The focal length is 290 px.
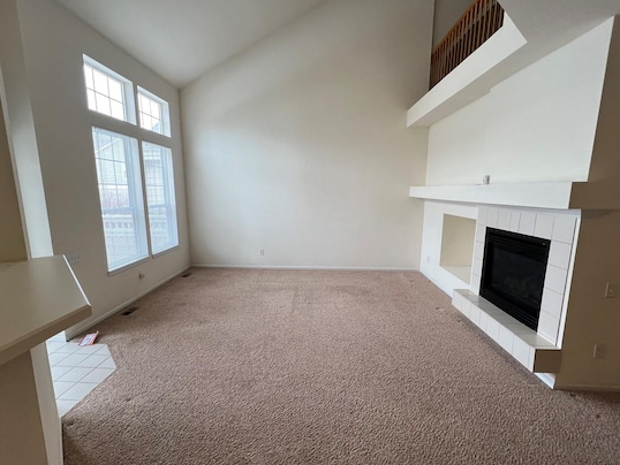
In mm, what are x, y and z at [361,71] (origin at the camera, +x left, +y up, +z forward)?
(-790, 2504, 4664)

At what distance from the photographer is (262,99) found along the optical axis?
4.77 metres

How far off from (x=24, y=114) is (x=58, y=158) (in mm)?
386

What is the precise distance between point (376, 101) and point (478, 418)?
4.33 metres

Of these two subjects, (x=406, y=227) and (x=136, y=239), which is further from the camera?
(x=406, y=227)

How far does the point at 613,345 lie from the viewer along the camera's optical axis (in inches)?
80.6

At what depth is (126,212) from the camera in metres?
3.61

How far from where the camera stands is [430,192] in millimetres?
3994

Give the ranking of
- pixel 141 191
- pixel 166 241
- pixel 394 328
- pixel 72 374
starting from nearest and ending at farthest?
pixel 72 374, pixel 394 328, pixel 141 191, pixel 166 241

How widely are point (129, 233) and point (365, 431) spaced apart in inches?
139

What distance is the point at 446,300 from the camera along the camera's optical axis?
3714 millimetres

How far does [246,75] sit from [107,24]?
6.72 ft

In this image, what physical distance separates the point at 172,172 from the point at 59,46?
7.02 feet

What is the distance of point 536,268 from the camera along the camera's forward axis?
240cm

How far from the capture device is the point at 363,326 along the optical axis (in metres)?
2.99

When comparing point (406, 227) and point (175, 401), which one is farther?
point (406, 227)

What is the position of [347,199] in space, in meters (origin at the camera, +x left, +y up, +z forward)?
(-0.62, 0.54, 4.93)

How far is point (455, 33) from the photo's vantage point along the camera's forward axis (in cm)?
376

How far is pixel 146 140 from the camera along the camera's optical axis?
3.92 metres

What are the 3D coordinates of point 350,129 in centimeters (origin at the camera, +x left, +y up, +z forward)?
(-65, 166, 479)

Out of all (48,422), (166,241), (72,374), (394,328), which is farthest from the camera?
(166,241)

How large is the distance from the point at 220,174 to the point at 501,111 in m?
3.96
